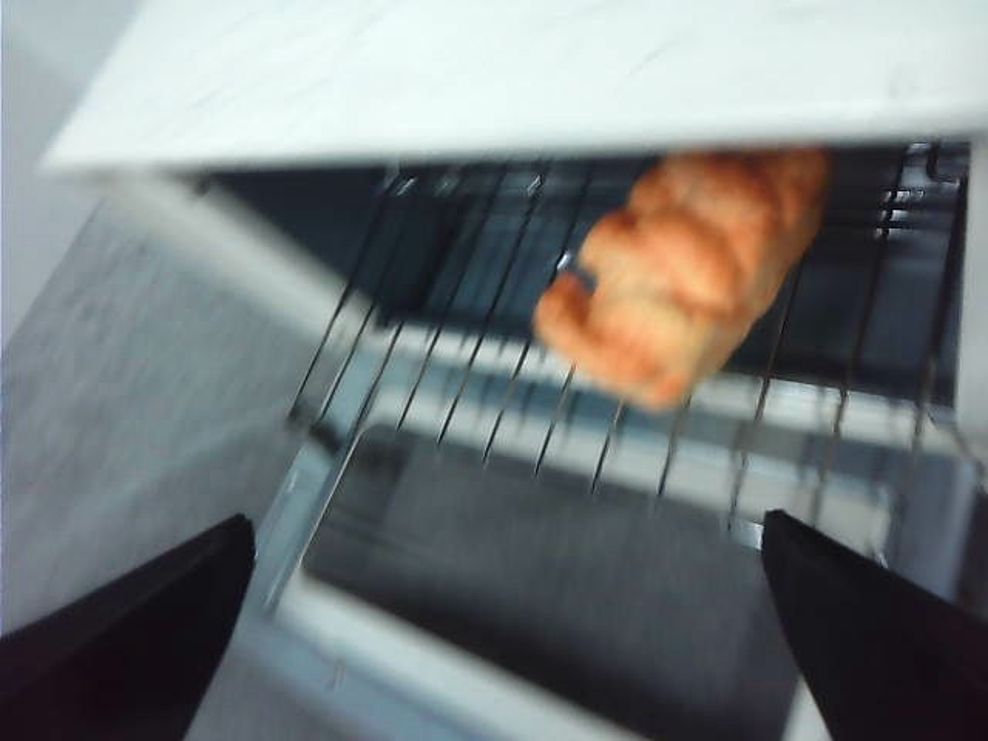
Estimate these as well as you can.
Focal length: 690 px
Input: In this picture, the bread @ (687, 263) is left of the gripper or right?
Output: Right
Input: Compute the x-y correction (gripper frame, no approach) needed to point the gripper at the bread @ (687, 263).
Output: Right: 51 millimetres and up: 28 millimetres
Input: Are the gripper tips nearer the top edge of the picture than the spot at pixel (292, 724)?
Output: Yes
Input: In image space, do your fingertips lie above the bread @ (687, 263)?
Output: No
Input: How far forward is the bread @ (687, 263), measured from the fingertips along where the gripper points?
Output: 91 millimetres
